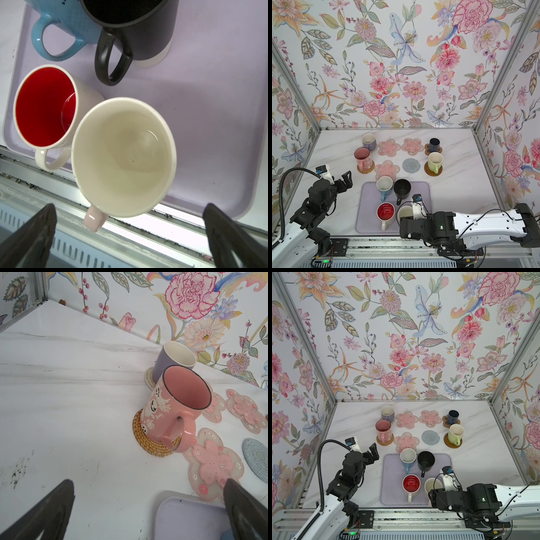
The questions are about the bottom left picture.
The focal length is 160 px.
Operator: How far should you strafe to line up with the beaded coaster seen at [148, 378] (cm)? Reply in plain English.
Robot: I'd say 0.3 cm to the right.
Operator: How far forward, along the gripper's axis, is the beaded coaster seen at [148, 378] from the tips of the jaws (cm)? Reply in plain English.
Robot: Roughly 32.6 cm ahead of the tips.
